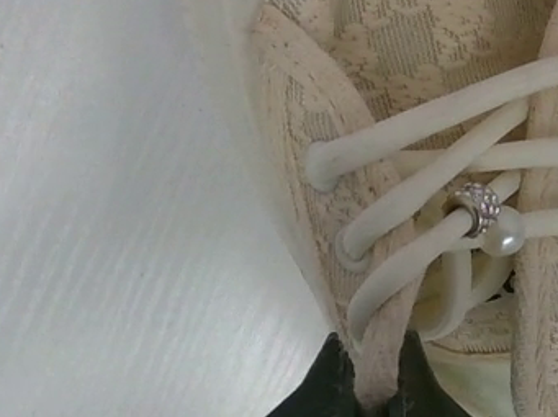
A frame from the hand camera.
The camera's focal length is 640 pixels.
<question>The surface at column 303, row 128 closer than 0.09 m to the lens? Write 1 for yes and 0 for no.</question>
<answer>0</answer>
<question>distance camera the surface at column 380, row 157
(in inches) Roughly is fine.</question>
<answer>Approximately 4 in</answer>
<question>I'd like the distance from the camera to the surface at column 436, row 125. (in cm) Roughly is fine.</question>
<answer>Approximately 11 cm</answer>
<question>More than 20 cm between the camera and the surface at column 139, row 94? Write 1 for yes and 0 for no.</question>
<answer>0</answer>
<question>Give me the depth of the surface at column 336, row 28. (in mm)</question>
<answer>Approximately 136 mm</answer>
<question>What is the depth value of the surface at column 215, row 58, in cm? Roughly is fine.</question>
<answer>Approximately 14 cm</answer>
